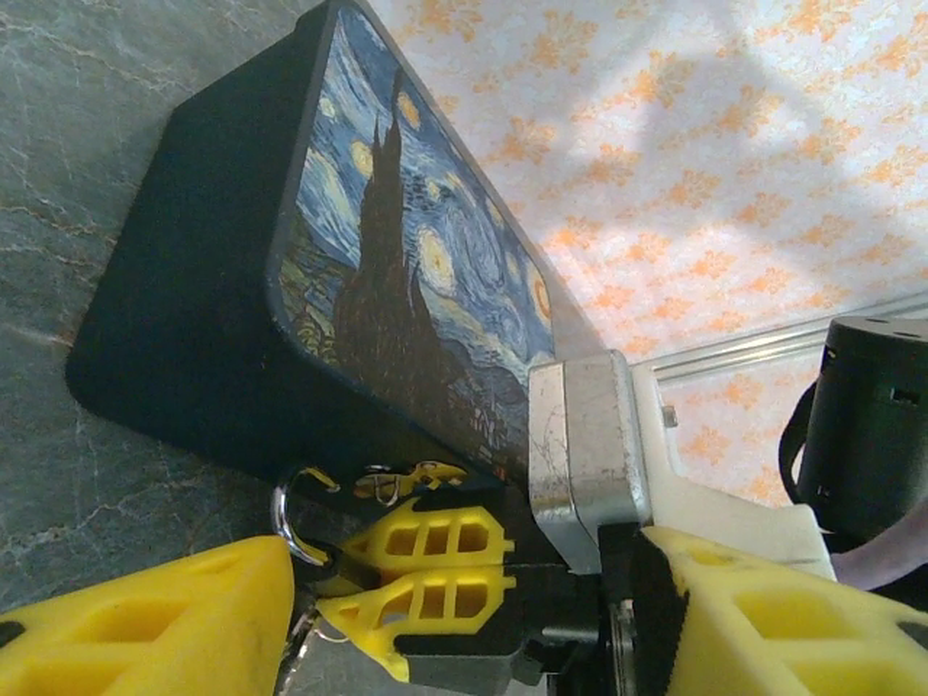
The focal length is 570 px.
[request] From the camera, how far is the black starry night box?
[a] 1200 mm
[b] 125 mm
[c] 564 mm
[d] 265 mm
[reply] b
